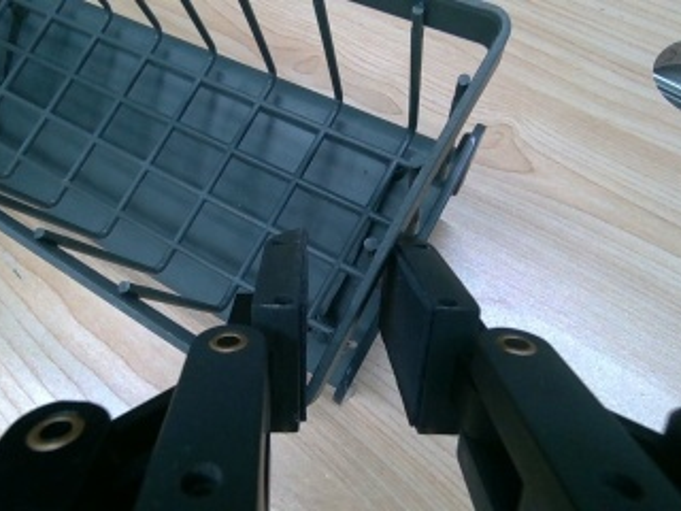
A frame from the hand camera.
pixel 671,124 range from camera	22.1 cm
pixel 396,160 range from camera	18.5 cm
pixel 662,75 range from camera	24.0 cm
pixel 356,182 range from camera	18.9 cm
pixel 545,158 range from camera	21.7 cm
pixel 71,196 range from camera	20.2 cm
